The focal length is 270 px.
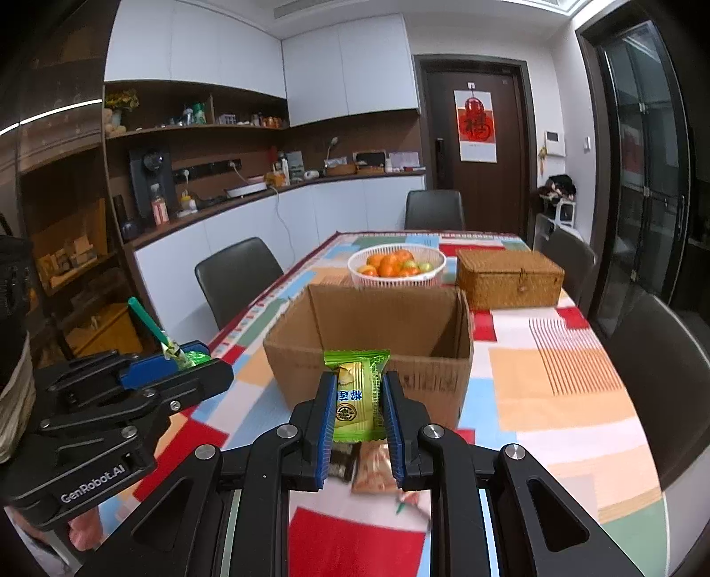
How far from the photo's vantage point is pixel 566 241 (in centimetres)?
70.2

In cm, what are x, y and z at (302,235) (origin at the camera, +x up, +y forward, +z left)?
(52.3, 194.9, 41.5)

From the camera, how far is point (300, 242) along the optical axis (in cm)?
190.6

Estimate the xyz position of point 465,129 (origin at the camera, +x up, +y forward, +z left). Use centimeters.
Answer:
(149.5, 184.8, -90.3)

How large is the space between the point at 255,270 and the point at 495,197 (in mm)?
2096

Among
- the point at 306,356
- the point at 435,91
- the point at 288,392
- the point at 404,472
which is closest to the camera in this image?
the point at 404,472

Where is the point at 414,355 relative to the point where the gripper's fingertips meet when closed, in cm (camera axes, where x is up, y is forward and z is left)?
(-4.2, 29.7, -8.8)

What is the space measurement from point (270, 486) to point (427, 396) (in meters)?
0.239

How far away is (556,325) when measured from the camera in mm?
475

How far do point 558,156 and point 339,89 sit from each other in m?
1.817

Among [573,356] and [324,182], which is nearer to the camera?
[573,356]

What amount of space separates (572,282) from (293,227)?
1671 millimetres

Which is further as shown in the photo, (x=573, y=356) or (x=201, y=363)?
(x=573, y=356)

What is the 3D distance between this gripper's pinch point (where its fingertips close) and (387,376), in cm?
2.5

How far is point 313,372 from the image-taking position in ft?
0.961

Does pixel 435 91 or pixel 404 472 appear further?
pixel 435 91

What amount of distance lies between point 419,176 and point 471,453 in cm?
200.4

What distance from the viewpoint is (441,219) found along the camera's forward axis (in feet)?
5.273

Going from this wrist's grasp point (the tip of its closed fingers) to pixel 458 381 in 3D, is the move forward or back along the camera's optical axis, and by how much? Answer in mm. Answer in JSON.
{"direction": "forward", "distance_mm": 118}

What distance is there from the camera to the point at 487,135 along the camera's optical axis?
5.950 feet

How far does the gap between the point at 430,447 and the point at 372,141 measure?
7.654 feet

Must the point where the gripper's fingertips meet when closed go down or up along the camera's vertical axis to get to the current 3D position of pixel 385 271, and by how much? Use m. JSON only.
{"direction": "up", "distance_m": 0.115}

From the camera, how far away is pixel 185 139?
1176mm

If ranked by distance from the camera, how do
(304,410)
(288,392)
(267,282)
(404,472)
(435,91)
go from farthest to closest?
(435,91) → (267,282) → (288,392) → (304,410) → (404,472)

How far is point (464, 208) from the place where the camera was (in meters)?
2.208

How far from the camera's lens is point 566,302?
1.787 ft

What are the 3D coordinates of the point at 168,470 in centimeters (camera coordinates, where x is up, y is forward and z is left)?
(-24.3, 27.4, 28.0)
